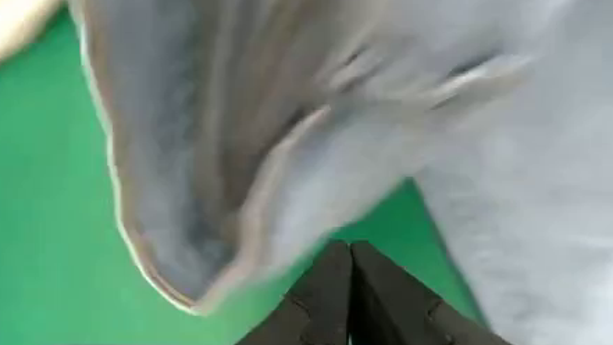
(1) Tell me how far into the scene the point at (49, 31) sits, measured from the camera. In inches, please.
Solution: That's 17.2 inches.
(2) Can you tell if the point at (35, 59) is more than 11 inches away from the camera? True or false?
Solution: True
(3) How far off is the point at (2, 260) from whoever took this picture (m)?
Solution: Roughly 0.322 metres.
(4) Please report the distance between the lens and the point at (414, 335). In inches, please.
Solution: About 2.5 inches from the camera.
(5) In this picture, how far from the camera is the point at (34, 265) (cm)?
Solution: 32.0 centimetres, roughly.
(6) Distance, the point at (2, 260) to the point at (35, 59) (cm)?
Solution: Looks like 20.1 centimetres.
